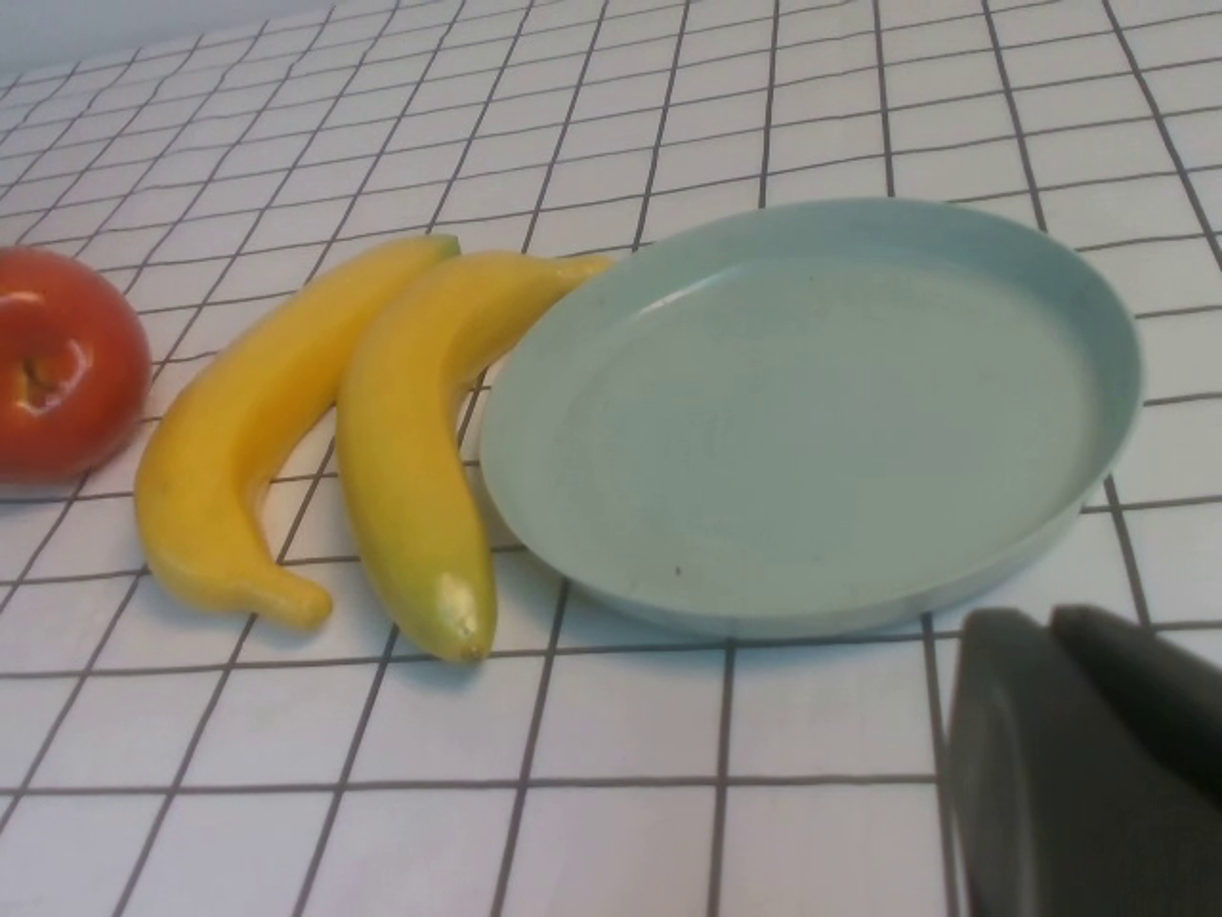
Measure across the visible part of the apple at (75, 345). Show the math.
Physical size ≈ 7.5 cm
Endpoints: (75, 260), (75, 476)
Size in the image = 476 - 260 = 216 px
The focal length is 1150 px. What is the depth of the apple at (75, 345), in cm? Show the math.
Distance from the camera = focal length · physical size / size in the image = 1150 · 7.5 / 216 = 39.9 cm
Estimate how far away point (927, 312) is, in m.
0.348
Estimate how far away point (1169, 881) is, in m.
0.069
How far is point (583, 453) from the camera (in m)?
0.341
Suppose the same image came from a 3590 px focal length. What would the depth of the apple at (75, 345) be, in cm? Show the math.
Distance from the camera = focal length · physical size / size in the image = 3590 · 7.5 / 216 = 124.7 cm
